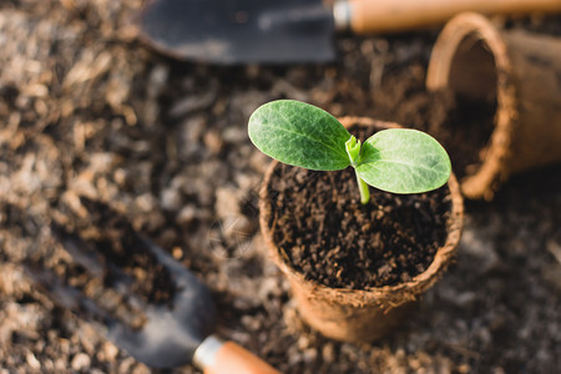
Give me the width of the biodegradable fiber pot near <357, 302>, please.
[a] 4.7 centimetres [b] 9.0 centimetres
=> [b] 9.0 centimetres
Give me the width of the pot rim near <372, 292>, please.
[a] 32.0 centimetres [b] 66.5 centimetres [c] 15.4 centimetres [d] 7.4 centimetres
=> [d] 7.4 centimetres
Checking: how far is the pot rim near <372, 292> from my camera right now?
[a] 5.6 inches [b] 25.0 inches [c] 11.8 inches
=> [c] 11.8 inches
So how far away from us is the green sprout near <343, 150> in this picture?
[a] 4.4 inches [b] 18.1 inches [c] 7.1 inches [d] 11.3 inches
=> [d] 11.3 inches
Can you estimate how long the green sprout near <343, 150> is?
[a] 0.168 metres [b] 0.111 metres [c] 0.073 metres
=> [c] 0.073 metres
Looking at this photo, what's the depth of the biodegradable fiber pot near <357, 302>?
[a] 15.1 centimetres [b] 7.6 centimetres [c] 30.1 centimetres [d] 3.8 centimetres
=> [c] 30.1 centimetres
